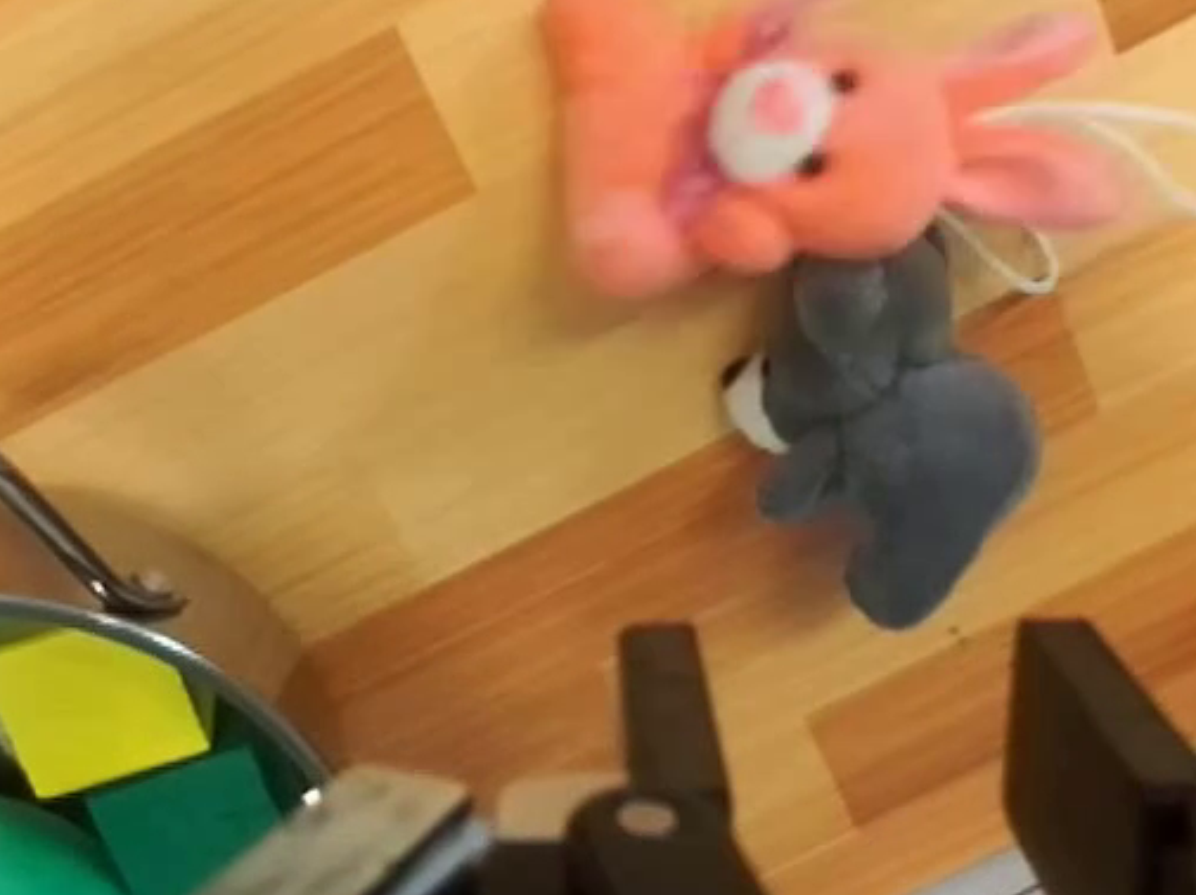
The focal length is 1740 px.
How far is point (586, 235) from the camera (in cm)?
29.4
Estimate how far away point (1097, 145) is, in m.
0.311
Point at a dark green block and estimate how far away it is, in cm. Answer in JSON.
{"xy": [188, 813], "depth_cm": 29.5}
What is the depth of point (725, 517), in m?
0.328
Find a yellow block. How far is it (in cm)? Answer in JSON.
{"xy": [93, 699], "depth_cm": 28.8}
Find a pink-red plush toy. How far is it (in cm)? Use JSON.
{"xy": [766, 143], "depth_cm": 28.2}
